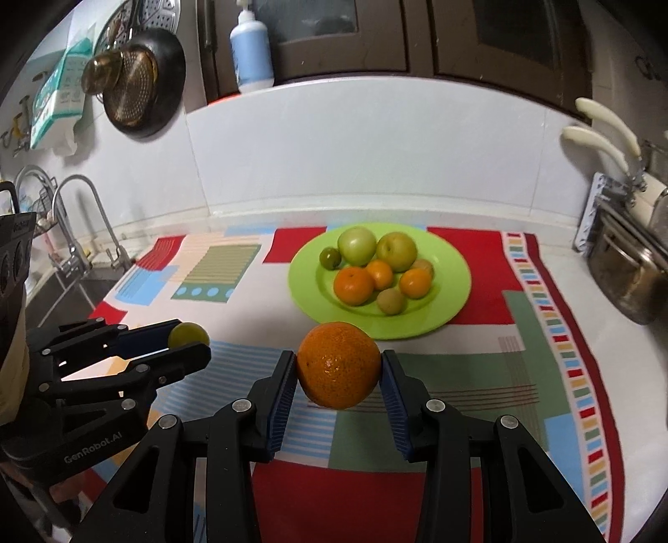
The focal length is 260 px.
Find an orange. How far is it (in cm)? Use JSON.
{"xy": [337, 357], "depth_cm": 10.0}
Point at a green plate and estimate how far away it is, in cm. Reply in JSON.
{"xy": [309, 281], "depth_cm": 30.0}
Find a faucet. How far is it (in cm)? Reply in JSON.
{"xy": [121, 259], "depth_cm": 40.8}
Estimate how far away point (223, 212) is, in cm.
42.9
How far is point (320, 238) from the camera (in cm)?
36.1
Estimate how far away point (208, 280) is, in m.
0.343
